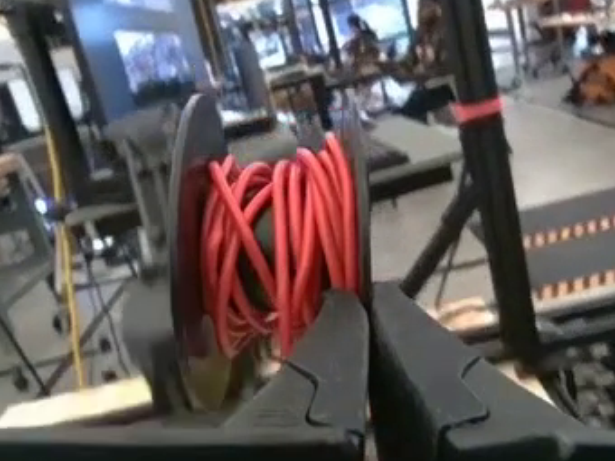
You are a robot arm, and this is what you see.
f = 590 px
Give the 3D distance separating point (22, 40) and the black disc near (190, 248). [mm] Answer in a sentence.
The distance from point (22, 40) to the black disc near (190, 248) is 1102 millimeters.
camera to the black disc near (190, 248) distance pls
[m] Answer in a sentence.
The black disc near (190, 248) is at a depth of 0.126 meters.
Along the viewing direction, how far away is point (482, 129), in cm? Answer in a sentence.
The distance between the lens and point (482, 129) is 64.0 centimeters.
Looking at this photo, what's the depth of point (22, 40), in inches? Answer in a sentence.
The z-distance from the camera to point (22, 40) is 41.3 inches.
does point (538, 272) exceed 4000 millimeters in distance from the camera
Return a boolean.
False
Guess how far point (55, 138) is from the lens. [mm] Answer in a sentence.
The camera sees point (55, 138) at a depth of 1114 millimeters.
